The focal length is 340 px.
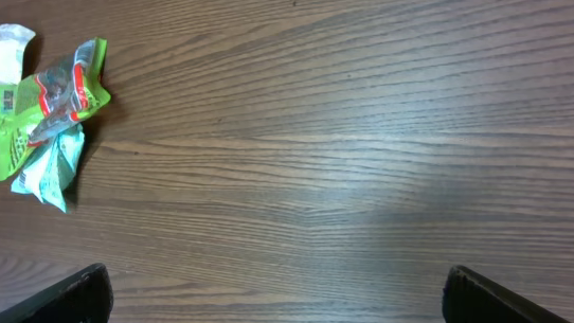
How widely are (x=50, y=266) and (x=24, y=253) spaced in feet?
0.175

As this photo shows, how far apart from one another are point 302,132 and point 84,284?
0.283 m

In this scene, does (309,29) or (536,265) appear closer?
(536,265)

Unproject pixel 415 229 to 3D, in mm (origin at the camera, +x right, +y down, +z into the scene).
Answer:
(117, 61, 316)

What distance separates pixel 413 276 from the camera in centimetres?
31.7

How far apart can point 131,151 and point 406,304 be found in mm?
347

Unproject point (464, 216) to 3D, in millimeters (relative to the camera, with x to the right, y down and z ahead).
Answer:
(155, 48, 304)

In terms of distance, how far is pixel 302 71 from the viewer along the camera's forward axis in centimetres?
35.1

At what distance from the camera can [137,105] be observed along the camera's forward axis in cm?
41.5

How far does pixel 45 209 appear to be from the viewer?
464 mm

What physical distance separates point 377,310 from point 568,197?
18.5cm

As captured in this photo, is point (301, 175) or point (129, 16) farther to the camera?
point (129, 16)

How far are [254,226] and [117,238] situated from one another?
0.626 ft

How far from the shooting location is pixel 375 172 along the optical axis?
0.328 metres

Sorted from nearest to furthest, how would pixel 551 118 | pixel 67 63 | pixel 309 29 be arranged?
pixel 551 118 < pixel 309 29 < pixel 67 63

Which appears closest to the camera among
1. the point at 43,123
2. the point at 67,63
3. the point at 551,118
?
the point at 551,118

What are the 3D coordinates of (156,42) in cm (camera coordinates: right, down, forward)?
(-15.8, -14.4, 40.7)

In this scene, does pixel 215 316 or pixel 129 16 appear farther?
pixel 129 16

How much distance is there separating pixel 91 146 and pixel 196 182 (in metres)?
0.166

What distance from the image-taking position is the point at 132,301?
416mm

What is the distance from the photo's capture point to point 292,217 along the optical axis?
35.2 centimetres

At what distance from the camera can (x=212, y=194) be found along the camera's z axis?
0.382 metres

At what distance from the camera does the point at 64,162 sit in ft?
1.343
